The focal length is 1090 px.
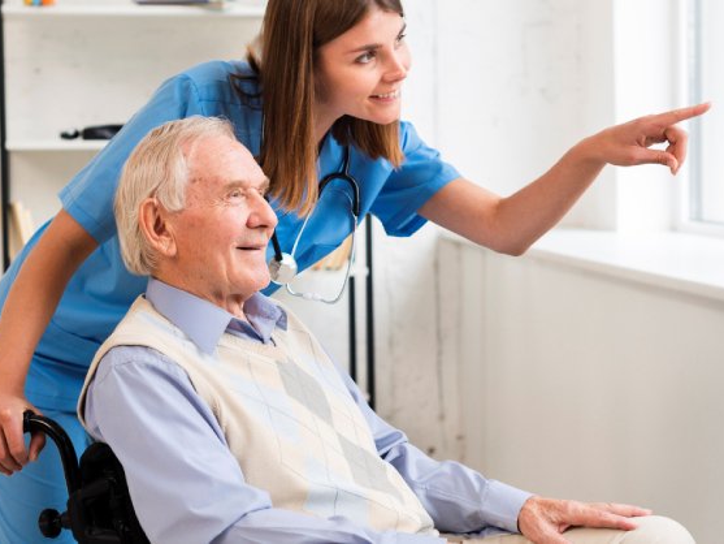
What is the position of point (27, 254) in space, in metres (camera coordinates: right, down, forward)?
(-0.48, -0.03, 1.58)

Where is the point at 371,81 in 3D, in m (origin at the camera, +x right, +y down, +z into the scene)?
(0.01, -0.27, 1.52)

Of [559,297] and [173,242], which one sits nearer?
[173,242]

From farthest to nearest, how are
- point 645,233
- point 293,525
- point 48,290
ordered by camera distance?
point 645,233 → point 48,290 → point 293,525

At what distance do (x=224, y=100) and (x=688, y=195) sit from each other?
1771 mm

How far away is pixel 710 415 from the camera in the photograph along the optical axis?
5.71 feet

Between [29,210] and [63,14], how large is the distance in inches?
23.7

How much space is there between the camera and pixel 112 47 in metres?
3.27

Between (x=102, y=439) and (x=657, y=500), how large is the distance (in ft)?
3.73

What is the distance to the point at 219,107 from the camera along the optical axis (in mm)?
1527

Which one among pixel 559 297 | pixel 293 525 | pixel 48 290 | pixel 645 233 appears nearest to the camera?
pixel 293 525

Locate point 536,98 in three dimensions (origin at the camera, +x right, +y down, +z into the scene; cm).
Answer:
(54, -54, 337)

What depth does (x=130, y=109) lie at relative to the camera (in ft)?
10.8

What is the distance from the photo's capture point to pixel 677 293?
6.09ft

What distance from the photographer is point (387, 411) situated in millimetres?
3484

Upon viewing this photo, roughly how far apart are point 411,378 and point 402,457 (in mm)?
1968

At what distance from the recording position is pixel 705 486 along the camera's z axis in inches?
69.6

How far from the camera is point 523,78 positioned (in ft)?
11.0

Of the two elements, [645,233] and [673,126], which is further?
[645,233]

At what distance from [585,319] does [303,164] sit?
979mm

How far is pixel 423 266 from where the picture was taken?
343 centimetres

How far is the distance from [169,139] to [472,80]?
2.18 metres

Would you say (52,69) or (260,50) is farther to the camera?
(52,69)
